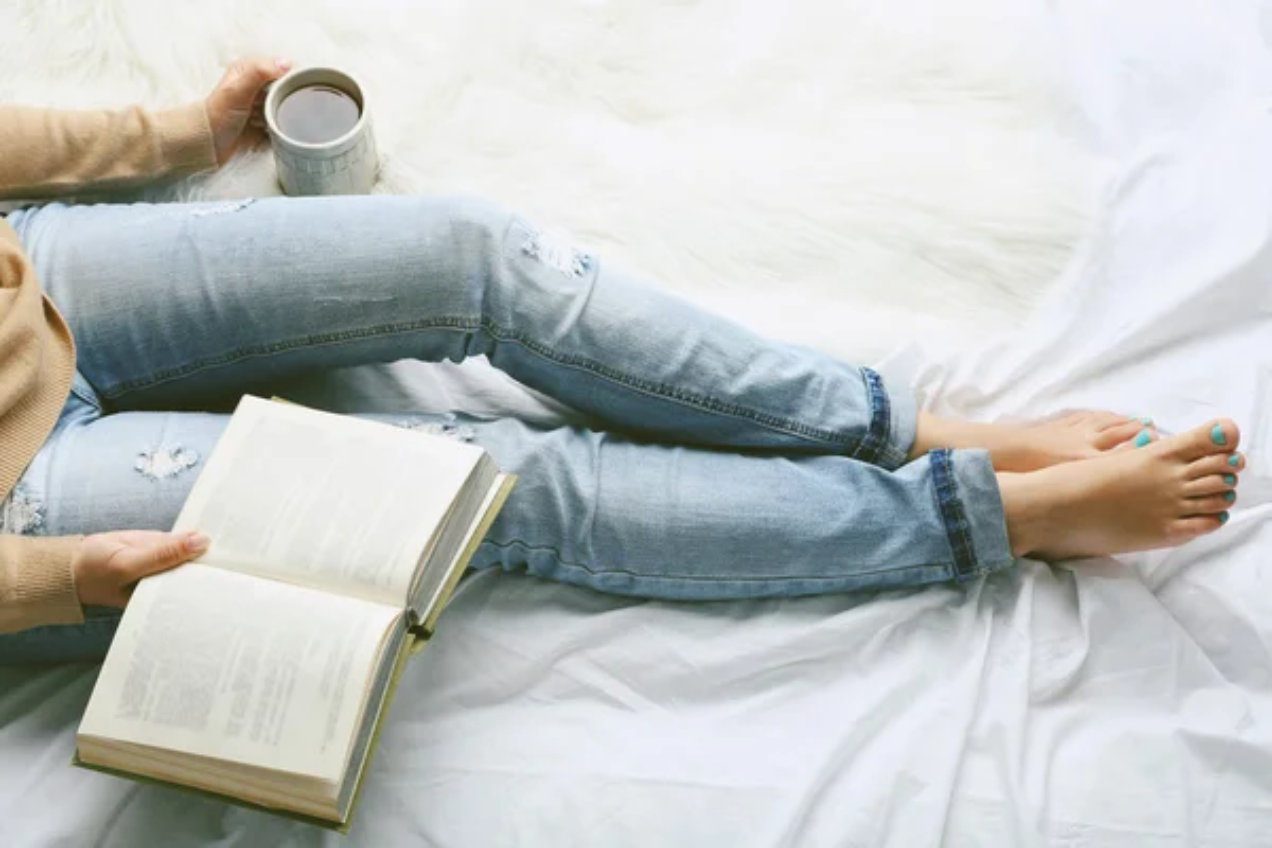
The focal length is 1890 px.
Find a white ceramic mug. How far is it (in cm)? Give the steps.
Position in the image: (323, 157)
Opposite edges: (295, 71), (342, 193)
Apparent size = √((342 − 295)² + (193 − 71)²) = 131 px
Physical size ≈ 10.7 cm
Depth = focal length × physical size / apparent size = 1890 × 10.7 / 131 = 154.4 cm
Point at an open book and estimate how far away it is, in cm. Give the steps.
Position in the image: (289, 609)
Opposite edges: (162, 779), (420, 435)
Apparent size = √((420 − 162)² + (779 − 435)²) = 430 px
Physical size ≈ 28.2 cm
Depth = focal length × physical size / apparent size = 1890 × 28.2 / 430 = 123.9 cm
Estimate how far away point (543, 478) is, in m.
1.371
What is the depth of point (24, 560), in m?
1.261
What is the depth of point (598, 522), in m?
1.370
